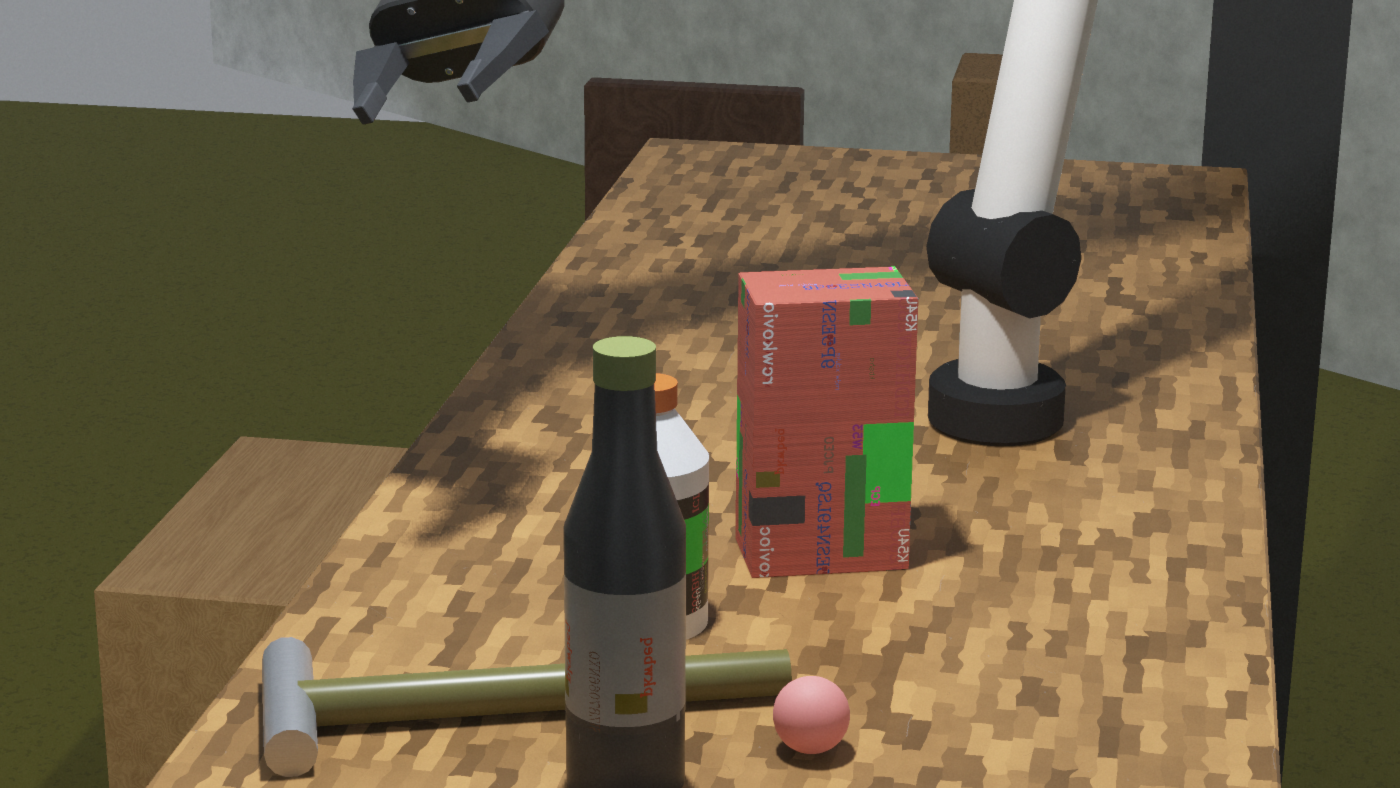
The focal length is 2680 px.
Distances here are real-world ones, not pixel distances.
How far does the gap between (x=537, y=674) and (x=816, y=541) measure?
0.24 meters

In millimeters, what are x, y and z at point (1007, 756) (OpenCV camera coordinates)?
(158, 187, 1381)

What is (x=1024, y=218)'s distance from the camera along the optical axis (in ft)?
5.76

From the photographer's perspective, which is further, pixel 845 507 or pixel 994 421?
pixel 994 421

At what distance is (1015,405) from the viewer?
178.5cm

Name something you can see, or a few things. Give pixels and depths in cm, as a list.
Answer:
- hammer (456, 694): 140.3 cm
- box (825, 420): 156.3 cm

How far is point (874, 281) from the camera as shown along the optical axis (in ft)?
5.16

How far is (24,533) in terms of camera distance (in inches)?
153.62

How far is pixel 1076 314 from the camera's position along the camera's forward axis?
2065 mm

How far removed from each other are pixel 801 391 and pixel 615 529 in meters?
0.30

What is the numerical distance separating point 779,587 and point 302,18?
5054 mm

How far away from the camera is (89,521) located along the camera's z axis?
3.95 m

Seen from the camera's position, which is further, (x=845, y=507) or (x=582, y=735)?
(x=845, y=507)

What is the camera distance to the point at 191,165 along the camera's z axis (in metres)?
5.82

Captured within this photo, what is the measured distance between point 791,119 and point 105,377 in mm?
1677

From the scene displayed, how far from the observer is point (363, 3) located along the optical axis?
20.502 ft

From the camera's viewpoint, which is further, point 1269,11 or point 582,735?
point 1269,11

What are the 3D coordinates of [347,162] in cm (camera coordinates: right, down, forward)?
(-76.9, -50.5, 585.2)
